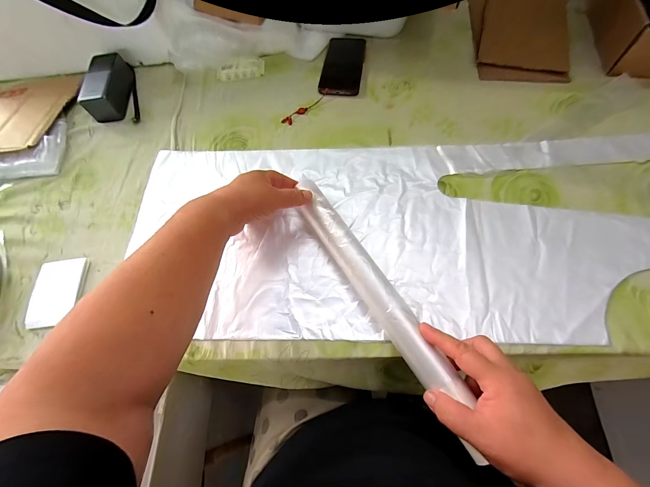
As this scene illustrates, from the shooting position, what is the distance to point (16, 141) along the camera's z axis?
1.648 ft

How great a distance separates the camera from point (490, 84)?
52.8 cm

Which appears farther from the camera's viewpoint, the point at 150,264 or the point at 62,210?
the point at 62,210

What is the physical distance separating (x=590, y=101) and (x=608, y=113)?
3.6 centimetres

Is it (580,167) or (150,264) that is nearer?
(150,264)

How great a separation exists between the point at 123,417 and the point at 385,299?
0.839 ft

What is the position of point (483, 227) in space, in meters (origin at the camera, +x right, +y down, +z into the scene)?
(0.222, -0.022, 0.406)

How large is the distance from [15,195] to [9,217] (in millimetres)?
46

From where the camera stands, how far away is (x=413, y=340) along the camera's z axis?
1.043 feet

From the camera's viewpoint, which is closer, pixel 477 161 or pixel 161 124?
pixel 477 161

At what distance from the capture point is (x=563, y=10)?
565 mm

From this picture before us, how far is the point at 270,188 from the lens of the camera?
0.355 metres

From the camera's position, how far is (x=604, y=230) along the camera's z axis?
0.386 metres

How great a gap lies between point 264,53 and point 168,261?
52.6cm

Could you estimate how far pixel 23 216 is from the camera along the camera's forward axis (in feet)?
1.551

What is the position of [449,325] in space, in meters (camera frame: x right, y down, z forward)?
(0.154, 0.101, 0.354)

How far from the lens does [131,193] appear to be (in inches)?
18.76

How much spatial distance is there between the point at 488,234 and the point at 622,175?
0.221 m

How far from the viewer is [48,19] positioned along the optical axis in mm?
552

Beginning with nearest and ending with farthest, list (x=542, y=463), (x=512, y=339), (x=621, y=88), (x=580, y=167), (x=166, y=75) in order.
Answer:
(x=542, y=463), (x=512, y=339), (x=580, y=167), (x=621, y=88), (x=166, y=75)

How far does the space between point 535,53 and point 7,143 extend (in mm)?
942

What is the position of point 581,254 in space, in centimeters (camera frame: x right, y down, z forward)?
(33.5, 1.5, 37.8)

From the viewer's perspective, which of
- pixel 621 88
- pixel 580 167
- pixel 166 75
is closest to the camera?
pixel 580 167
